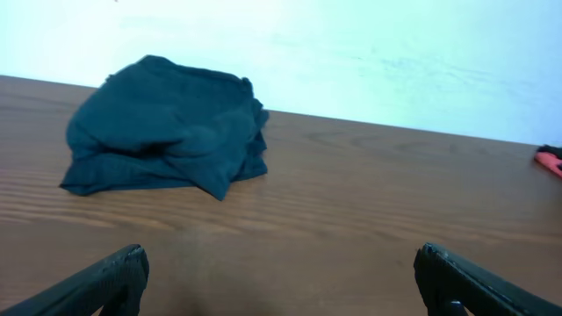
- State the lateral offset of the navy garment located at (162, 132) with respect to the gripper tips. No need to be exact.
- The sideways correction needed to align the end effector with the navy garment located at (162, 132) is 14 cm to the left.
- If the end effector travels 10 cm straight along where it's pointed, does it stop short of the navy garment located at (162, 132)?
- yes
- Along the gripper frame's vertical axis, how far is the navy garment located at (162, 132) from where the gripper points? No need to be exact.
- The up/down move of the end effector in its own frame that lines it up with the navy garment located at (162, 132) is 5 cm down.
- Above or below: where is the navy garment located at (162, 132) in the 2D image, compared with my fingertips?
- In the 2D image, the navy garment located at (162, 132) is above the fingertips.
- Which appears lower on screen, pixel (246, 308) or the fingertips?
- Pixel (246, 308) is lower in the picture.
